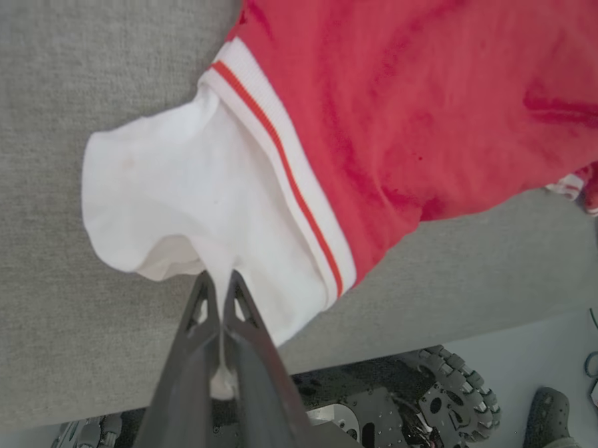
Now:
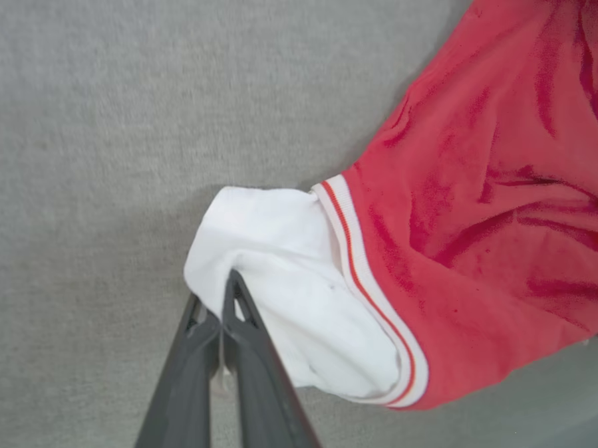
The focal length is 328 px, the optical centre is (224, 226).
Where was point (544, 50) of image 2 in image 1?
out of view
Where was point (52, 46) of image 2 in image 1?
out of view
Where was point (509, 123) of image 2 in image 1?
out of view
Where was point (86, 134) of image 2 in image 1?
out of view
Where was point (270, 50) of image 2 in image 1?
out of view
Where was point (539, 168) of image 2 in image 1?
out of view
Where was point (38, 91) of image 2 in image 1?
out of view
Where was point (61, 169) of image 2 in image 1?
out of view
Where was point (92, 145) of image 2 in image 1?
out of view
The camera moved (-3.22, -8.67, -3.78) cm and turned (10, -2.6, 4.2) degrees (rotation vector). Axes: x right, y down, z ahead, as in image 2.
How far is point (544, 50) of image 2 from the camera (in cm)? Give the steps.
In image 1: out of view, so can't triangulate
Depth ≈ 21.6 cm
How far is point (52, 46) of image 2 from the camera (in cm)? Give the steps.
In image 1: out of view, so can't triangulate
Depth ≈ 13.7 cm
